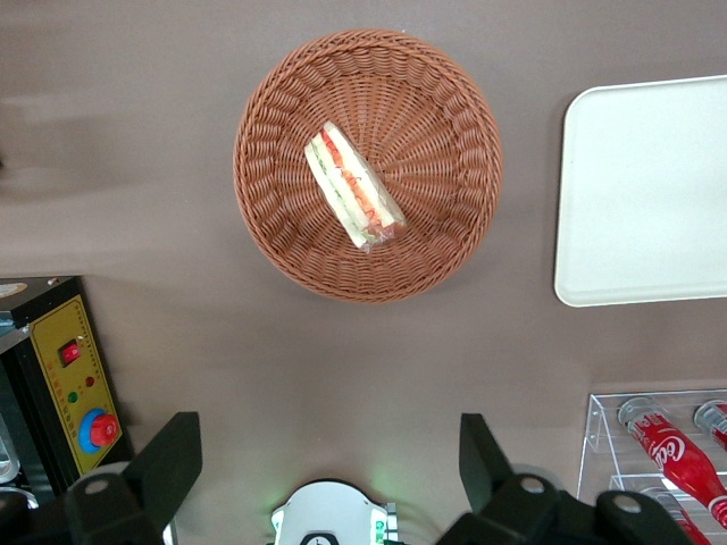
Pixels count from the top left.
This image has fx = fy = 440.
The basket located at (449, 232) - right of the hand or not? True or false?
True.
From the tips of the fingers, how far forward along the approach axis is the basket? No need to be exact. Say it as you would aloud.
Fifteen inches.
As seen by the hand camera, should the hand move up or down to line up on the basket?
Up.
